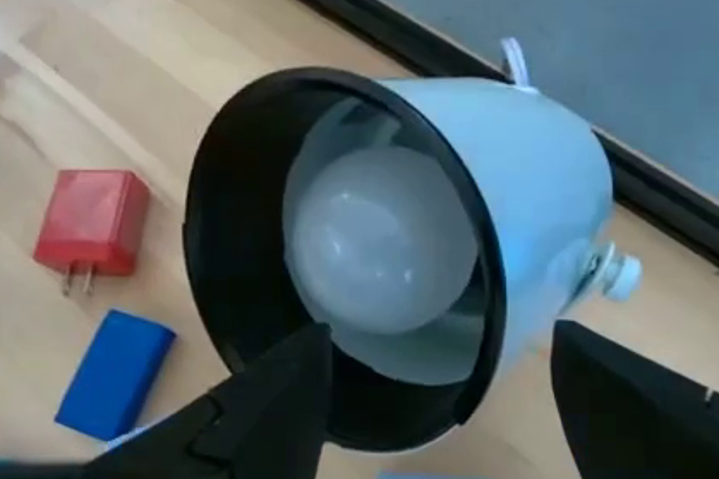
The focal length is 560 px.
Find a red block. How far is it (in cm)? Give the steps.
Position in the image: (93, 224)
Endpoints: (82, 269), (103, 170)
Size in pixels = sqrt((103 - 82)**2 + (269 - 170)**2) = 101 px
True size ~ 5.7 cm
Distance = focal length * true size / size in pixels = 560 * 5.7 / 101 = 31.6 cm
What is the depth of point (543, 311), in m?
0.15
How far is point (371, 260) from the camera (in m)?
0.16
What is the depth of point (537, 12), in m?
1.45
